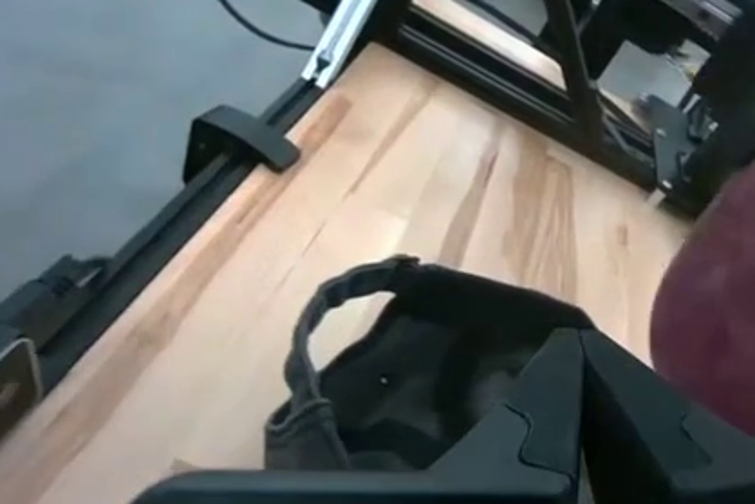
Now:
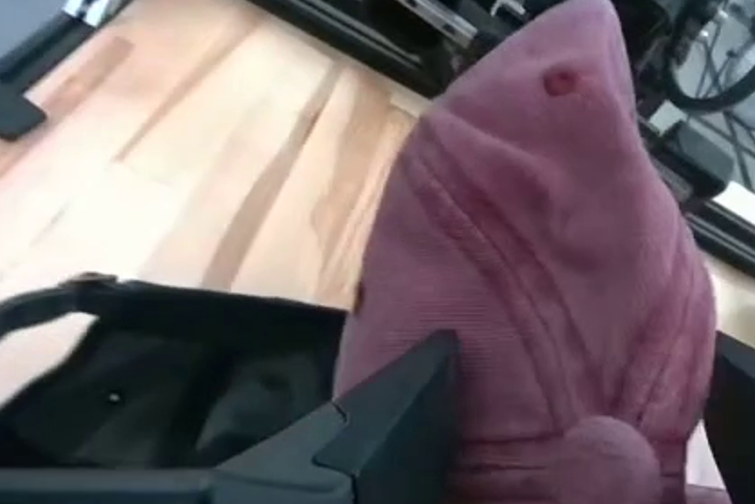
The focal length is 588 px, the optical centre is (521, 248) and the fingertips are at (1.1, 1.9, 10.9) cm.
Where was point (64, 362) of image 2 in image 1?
[369, 333]
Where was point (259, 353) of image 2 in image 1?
[500, 342]
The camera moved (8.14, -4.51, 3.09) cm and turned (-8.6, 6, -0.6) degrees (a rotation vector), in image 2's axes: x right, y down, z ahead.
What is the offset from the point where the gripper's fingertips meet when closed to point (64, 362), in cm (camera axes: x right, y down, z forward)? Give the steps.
Same point in image 1: (369, 333)
Lens distortion: small
Without the rotation = (369, 333) rotated by (8.6, -6, 0.6) degrees = (303, 243)
Shift in x = 303 − 64 = 239 px
Pixels from centre = 303 − 521 = -218 px
Depth = (focal length × move right − pixels from centre × move ahead) / shift = (588 × 8.14 − (-218) × 3.09) / 239 = (4786.32 − (-673.62)) / 239 = 5459.94 / 239 = 22.8 cm
Right of the camera ≈ -18.0 cm
Down from the camera ≈ 4.5 cm
Offset = (right, down, depth) − fingertips = (-18.0, 4.5, 22.8) − (1.1, 1.9, 10.9) = (-19.1, 2.6, 11.9) cm
Would the fingertips close on that exact spot? no
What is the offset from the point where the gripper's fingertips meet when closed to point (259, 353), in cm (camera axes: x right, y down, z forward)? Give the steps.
Same point in image 1: (500, 342)
Lens distortion: small
Without the rotation = (500, 342) rotated by (8.6, -6, 0.6) degrees = (438, 253)
Shift in x = 438 − 259 = 179 px
Pixels from centre = 438 − 521 = -83 px
Depth = (focal length × move right − pixels from centre × move ahead) / shift = (588 × 8.14 − (-83) × 3.09) / 179 = (4786.32 − (-256.47)) / 179 = 5042.79 / 179 = 28.2 cm
Right of the camera = (x − centre x) × depth / focal length = (259 − 521) × 28.2 / 588 = -12.6 cm
Down from the camera = (y − centre y) × depth / focal length = (353 − 248) × 28.2 / 588 = 5.0 cm
Offset = (right, down, depth) − fingertips = (-12.6, 5.0, 28.2) − (1.1, 1.9, 10.9) = (-13.7, 3.1, 17.3) cm
Would the fingertips close on that exact spot? no
